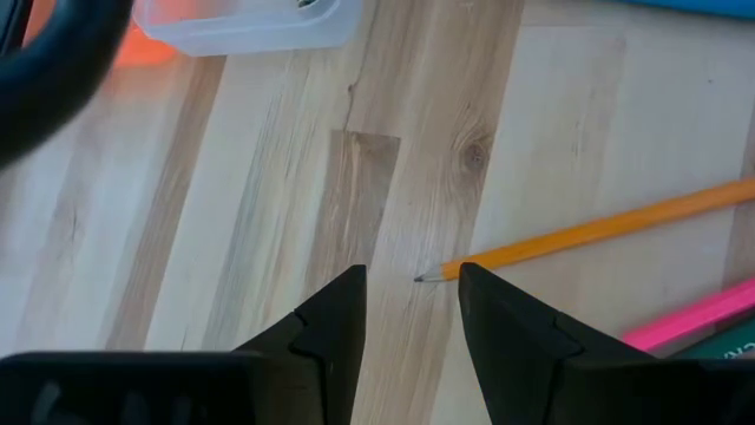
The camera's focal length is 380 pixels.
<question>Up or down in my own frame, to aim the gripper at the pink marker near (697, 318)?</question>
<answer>down</answer>
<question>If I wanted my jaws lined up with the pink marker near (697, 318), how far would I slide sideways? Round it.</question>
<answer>right: 10 centimeters</answer>
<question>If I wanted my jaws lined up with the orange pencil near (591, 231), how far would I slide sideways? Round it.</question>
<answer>right: 7 centimeters</answer>
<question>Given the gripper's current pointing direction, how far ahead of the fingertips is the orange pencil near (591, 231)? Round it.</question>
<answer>4 centimeters</answer>
